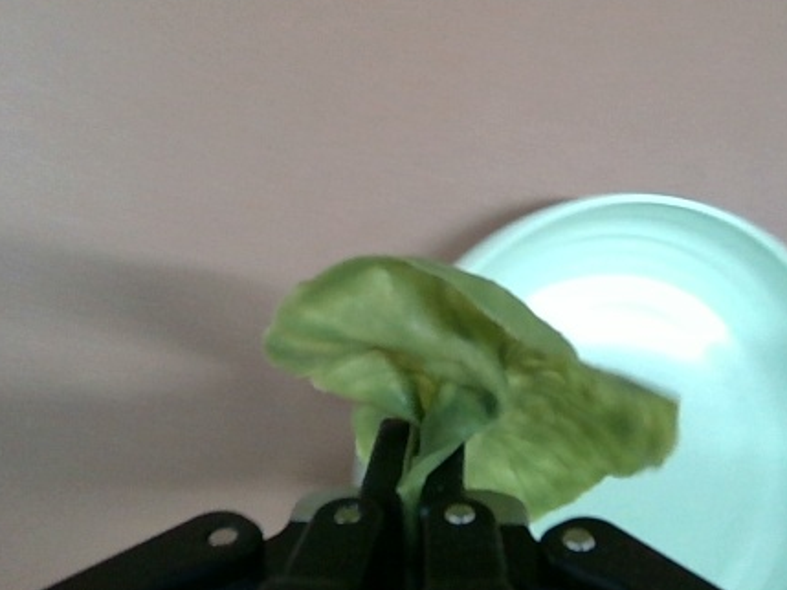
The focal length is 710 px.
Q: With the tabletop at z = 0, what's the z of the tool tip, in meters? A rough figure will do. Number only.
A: 0.10
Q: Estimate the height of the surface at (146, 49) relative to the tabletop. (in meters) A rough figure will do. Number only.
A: 0.00
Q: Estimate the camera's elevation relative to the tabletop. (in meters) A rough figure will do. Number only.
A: 0.27
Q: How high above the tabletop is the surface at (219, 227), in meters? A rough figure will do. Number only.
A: 0.00
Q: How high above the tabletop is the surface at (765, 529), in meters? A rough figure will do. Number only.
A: 0.02
